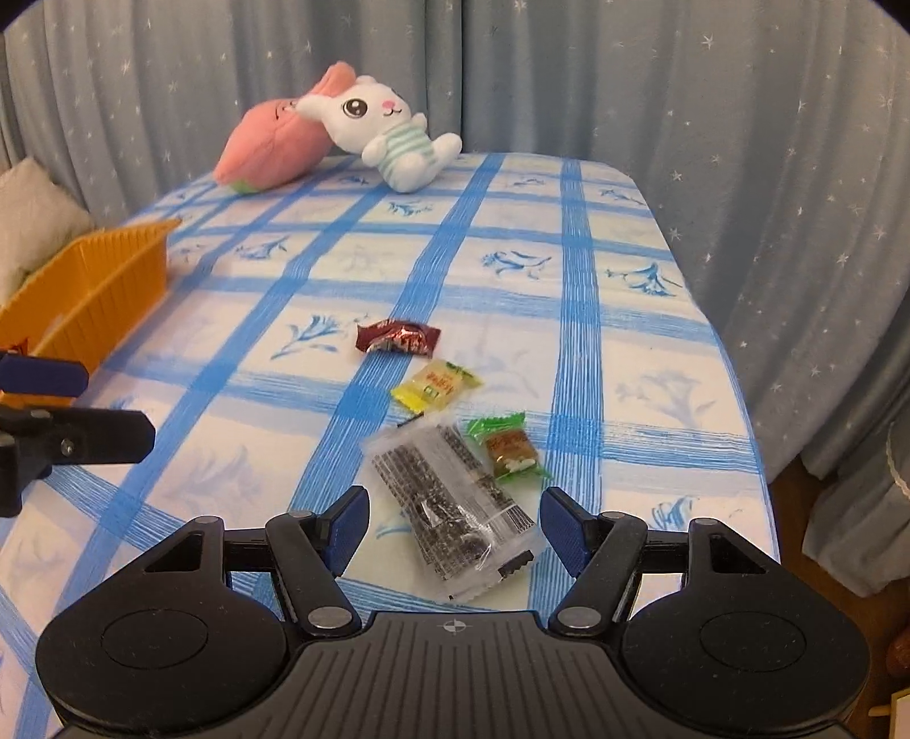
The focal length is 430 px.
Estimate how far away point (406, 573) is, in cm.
16.7
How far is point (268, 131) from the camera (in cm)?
44.3
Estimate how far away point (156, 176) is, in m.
0.752
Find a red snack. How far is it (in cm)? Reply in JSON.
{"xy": [409, 337], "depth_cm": 25.5}
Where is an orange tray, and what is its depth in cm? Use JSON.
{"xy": [106, 281], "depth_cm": 24.4}
